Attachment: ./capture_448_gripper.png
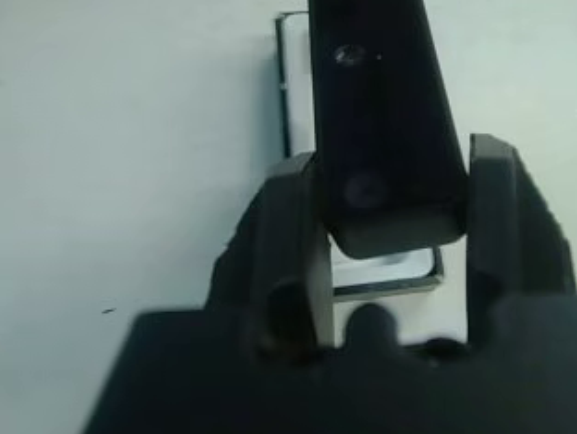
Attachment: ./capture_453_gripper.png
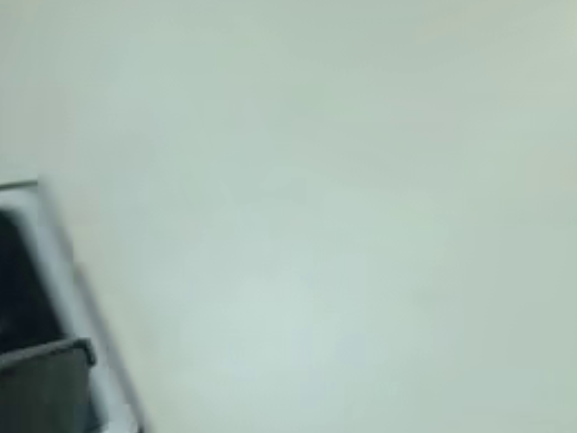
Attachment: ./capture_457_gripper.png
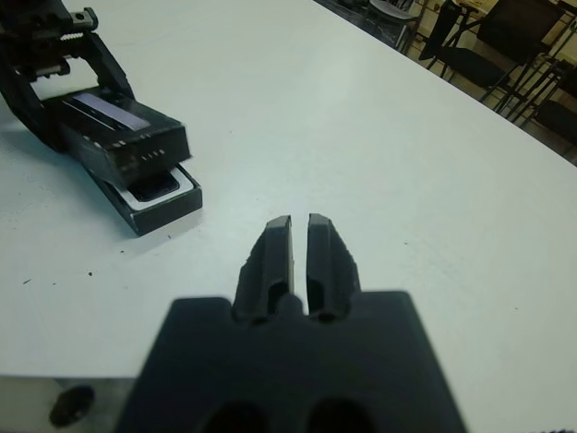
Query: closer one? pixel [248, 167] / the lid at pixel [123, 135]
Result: The lid at pixel [123, 135].
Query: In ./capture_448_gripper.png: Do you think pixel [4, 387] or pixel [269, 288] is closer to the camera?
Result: Pixel [269, 288].
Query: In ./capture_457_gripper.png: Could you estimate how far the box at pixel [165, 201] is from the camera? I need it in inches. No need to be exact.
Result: 7 inches.
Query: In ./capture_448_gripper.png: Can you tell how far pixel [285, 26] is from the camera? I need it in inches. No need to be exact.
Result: 8 inches.
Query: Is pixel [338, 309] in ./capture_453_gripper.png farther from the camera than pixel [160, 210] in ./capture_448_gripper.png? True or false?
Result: True.
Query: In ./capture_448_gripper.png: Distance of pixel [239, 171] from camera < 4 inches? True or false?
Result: False.
